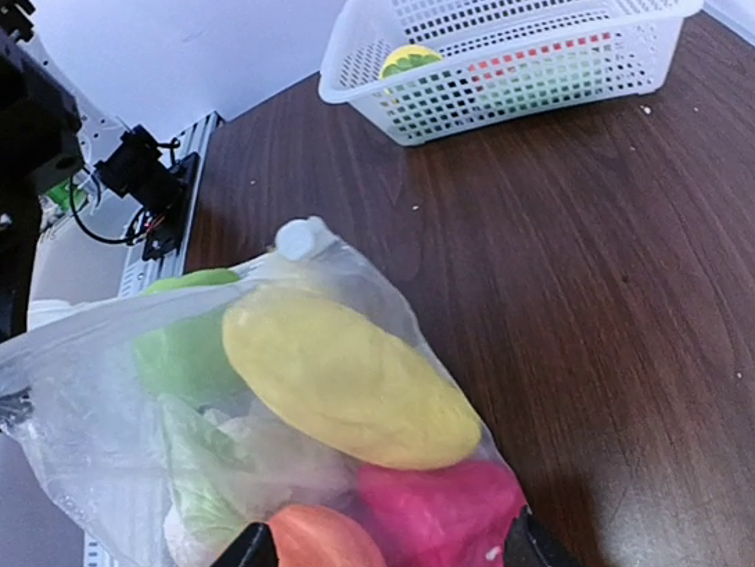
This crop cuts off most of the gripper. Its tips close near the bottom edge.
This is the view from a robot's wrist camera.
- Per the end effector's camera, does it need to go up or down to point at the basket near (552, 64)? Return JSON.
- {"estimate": "up"}
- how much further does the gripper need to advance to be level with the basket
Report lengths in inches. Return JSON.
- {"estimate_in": 12.9}
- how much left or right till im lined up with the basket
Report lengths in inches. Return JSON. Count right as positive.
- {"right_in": 5.4}
